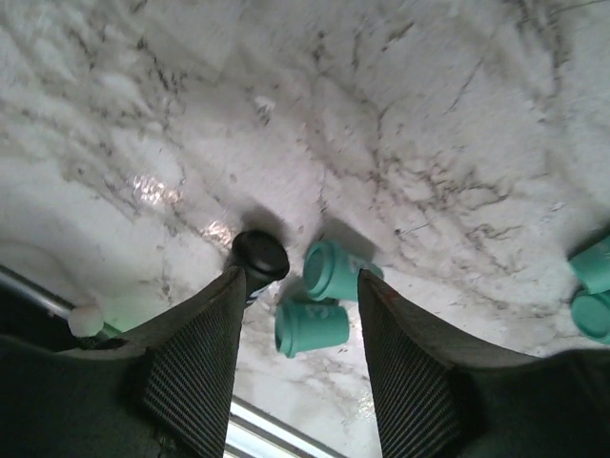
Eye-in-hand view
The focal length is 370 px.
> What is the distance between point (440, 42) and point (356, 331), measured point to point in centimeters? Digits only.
18.6
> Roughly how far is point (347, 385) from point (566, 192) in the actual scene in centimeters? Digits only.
19.7
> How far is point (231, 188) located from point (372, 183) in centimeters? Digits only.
8.3
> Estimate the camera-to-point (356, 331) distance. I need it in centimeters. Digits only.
26.1
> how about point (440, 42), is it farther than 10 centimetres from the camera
yes
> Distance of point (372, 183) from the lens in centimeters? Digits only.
22.2
